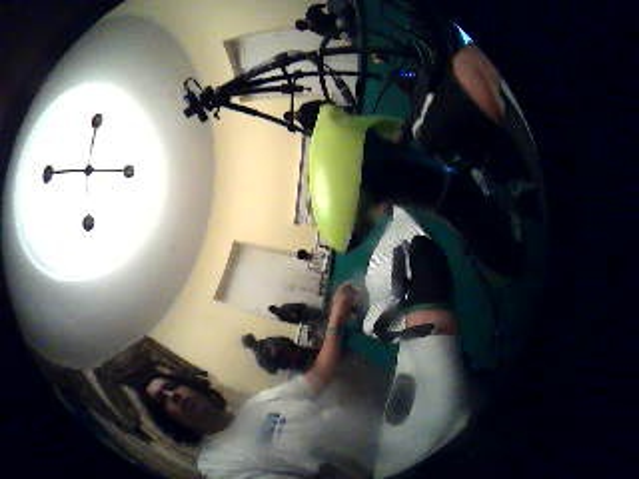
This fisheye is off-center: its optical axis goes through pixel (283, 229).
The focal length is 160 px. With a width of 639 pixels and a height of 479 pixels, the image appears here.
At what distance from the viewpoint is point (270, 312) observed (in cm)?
260.9
